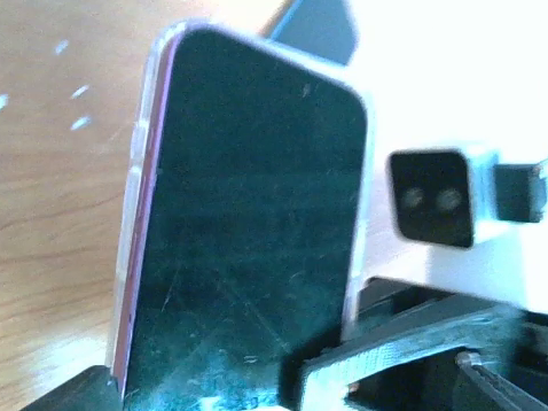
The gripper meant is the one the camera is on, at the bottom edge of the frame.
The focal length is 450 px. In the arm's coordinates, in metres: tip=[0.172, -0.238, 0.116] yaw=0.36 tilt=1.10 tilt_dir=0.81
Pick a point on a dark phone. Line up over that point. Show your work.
Dark phone: pixel (243, 281)
Spot straight below the gripper: (168, 366)
Gap right in the picture ≈ 0.018 m
Gap up in the picture ≈ 0.020 m
Picture right, in the arm's axes = (cos(yaw), sin(yaw)) = (cos(0.36), sin(0.36)) = (0.936, 0.352)
Picture up, in the arm's axes = (-sin(yaw), cos(yaw)) = (-0.352, 0.936)
Move = gap right × picture right + gap up × picture up = 0.018 × (0.936, 0.352) + 0.020 × (-0.352, 0.936) = (0.010, 0.025) m
Goal = tip + move = (0.172, -0.238) + (0.010, 0.025) = (0.182, -0.213) m
Length of the move = √(0.010² + 0.025²) = 0.027 m
Lined up before moving (within 0.02 m)? 0.027 ≥ 0.02, so no
